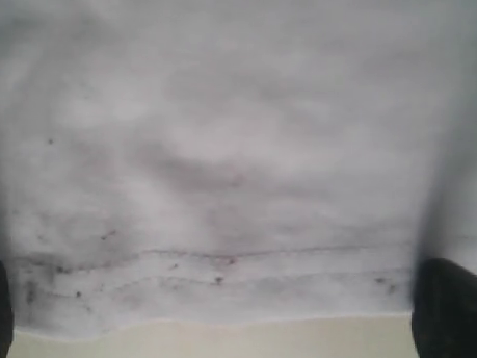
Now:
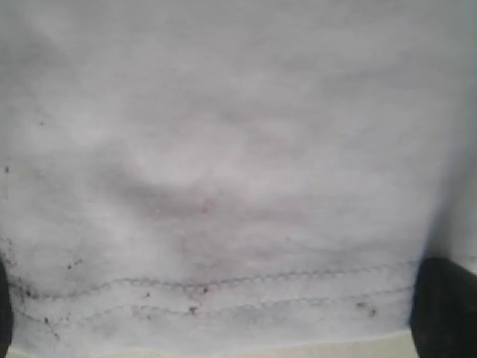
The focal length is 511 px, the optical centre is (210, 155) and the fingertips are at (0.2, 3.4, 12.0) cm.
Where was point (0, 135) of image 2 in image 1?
[46, 108]
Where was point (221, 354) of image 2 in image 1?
[244, 324]
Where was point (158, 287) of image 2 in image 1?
[186, 259]
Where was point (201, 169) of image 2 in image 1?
[229, 146]
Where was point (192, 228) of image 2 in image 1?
[222, 202]
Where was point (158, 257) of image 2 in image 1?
[187, 229]
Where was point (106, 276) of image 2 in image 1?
[137, 247]
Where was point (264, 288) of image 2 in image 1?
[289, 262]
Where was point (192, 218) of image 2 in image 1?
[222, 192]
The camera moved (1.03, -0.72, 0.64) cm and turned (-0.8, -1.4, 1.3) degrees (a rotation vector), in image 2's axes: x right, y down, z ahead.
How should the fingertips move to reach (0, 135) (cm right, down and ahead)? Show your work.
In image 1: (46, 108)
Lens distortion: small
Corrected for the turn = (46, 108) rotated by (0.8, 1.4, -1.3) degrees = (58, 105)
Parallax in x = 58 - 0 = 58 px
Pixels from centre = 58 - 210 = -152 px
Depth = (focal length · move right - pixels from centre · move ahead) / parallax = (511 · 1.03 - (-152) · 0.64) / 58 = (526.33 - (-97.28)) / 58 = 623.61 / 58 = 10.8 cm
Right of the camera = (x - centre x) · depth / focal length = (0 - 210) · 10.8 / 511 = -4.4 cm
Down from the camera = (y - centre y) · depth / focal length = (135 - 155) · 10.8 / 511 = -0.4 cm
From the fingertips = (right, down, depth) - fingertips = (-4.4, -0.4, 10.8) - (0.2, 3.4, 12.0) = (-4.6, -3.8, -1.2) cm
Between the fingers? no
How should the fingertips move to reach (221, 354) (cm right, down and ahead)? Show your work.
In image 1: (244, 324)
Lens distortion: small
Corrected for the turn = (244, 324) rotated by (0.8, 1.4, -1.3) degrees = (260, 315)
Parallax in x = 260 - 221 = 39 px
Pixels from centre = 260 - 210 = 50 px
Depth = (focal length · move right - pixels from centre · move ahead) / parallax = (511 · 1.03 - 50 · 0.64) / 39 = (526.33 - 32) / 39 = 494.33 / 39 = 12.7 cm
Right of the camera = (x - centre x) · depth / focal length = (221 - 210) · 12.7 / 511 = 0.3 cm
Down from the camera = (y - centre y) · depth / focal length = (354 - 155) · 12.7 / 511 = 4.9 cm
From the fingertips = (right, down, depth) - fingertips = (0.3, 4.9, 12.7) - (0.2, 3.4, 12.0) = (0.1, 1.5, 0.7) cm
Between the fingers? maybe
